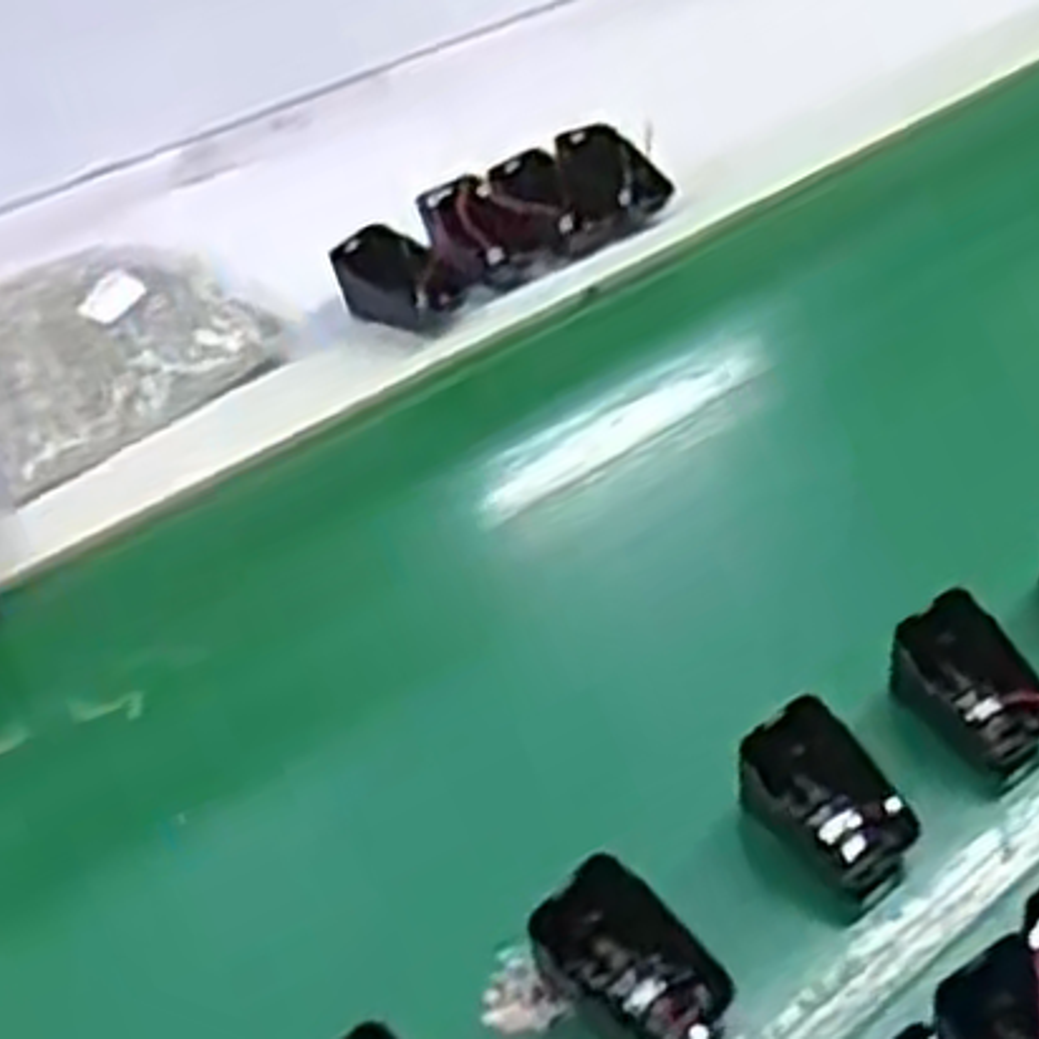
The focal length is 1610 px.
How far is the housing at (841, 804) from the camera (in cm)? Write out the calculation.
Edge pixels: (752, 728), (901, 878)
Physical size ≈ 7.9 cm
Apparent size = √((901 − 752)² + (878 − 728)²) = 211 px
Distance = focal length × physical size ÷ apparent size = 1610 × 7.9 ÷ 211 = 60.3 cm
